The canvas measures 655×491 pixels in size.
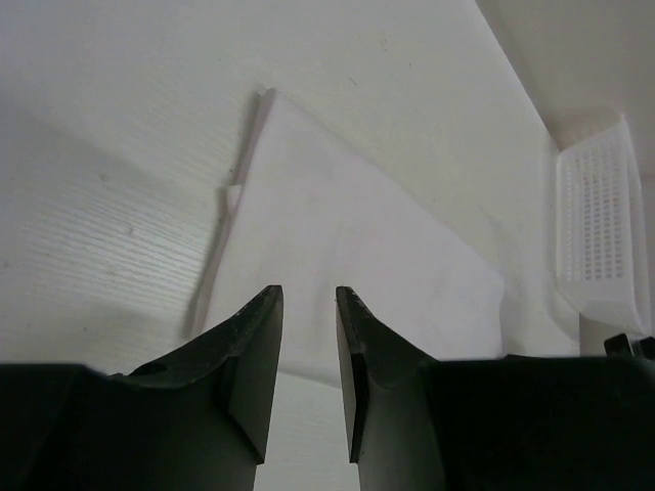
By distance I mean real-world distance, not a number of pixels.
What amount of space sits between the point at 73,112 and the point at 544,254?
25.67 inches

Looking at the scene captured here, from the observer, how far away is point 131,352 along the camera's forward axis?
6.96 inches

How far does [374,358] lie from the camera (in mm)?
80

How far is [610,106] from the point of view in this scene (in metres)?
0.669

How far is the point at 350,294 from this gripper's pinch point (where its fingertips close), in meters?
0.023

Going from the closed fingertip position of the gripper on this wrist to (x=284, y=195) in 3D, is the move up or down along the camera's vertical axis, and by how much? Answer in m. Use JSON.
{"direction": "up", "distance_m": 0.051}

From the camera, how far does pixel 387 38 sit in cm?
34.8

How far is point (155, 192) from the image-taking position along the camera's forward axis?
190 millimetres

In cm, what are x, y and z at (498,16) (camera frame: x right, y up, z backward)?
(25.2, 33.0, -55.5)

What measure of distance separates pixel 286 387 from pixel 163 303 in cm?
9.1

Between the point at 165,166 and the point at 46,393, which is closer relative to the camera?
the point at 46,393

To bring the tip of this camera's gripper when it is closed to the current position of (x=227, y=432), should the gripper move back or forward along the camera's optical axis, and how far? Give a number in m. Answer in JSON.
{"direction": "back", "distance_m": 0.080}

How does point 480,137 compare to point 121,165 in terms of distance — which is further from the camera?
point 480,137

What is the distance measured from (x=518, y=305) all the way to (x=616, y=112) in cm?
41.9

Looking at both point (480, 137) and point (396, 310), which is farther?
point (480, 137)

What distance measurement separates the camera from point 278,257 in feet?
0.790

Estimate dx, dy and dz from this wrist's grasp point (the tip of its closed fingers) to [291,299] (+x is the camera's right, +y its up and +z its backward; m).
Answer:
(-0.013, -0.013, -0.095)

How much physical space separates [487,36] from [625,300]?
0.420 meters

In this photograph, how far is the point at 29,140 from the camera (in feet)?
0.512

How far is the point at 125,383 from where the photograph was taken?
4.1cm

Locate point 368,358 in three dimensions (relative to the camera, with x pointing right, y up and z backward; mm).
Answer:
(10, -21, -80)

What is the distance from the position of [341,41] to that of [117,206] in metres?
0.214

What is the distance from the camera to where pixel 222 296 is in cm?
21.1

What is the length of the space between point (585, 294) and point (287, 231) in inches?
22.91

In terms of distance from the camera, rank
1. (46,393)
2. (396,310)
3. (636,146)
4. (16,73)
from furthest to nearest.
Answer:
(636,146) → (396,310) → (16,73) → (46,393)

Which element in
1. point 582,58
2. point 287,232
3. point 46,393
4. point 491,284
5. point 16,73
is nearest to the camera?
point 46,393

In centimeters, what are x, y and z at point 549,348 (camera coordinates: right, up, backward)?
(35.0, -14.8, -60.4)
